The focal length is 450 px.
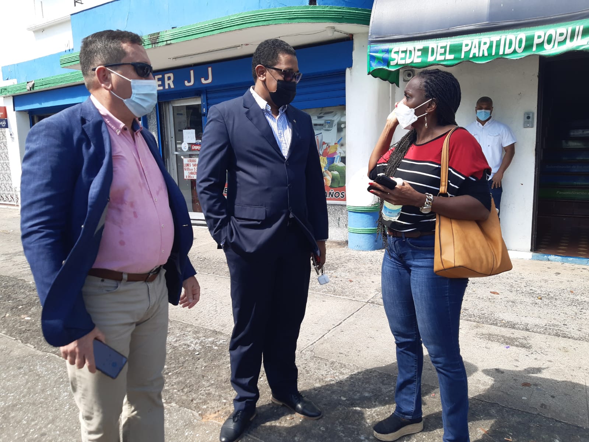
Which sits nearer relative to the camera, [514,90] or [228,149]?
[228,149]

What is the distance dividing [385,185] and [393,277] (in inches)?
23.5

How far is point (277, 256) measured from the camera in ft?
8.39

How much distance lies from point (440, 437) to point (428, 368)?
0.80m

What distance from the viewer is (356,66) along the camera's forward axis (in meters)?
6.52

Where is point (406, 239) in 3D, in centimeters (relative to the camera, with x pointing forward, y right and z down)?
(232, 58, 10)

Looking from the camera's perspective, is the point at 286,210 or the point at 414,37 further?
the point at 414,37

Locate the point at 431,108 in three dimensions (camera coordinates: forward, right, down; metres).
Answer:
(2.27, 0.69, -0.56)

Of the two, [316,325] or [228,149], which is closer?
[228,149]

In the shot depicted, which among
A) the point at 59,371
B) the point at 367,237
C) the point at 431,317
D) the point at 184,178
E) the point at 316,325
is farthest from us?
the point at 184,178

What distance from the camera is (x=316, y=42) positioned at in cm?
695

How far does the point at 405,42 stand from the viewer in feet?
17.9

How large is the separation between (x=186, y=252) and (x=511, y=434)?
2043 mm

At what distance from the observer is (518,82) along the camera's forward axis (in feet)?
19.4

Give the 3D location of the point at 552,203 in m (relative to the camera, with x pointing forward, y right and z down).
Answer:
(8.15, 4.64, -0.32)

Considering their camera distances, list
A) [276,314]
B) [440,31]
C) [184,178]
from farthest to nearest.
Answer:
[184,178]
[440,31]
[276,314]

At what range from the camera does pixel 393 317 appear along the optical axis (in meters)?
2.49

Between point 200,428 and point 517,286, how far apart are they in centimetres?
381

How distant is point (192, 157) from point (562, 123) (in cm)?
719

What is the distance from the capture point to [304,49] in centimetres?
709

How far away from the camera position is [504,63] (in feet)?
19.5

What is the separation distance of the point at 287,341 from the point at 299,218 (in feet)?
2.51

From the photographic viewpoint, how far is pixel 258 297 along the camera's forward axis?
8.46 ft
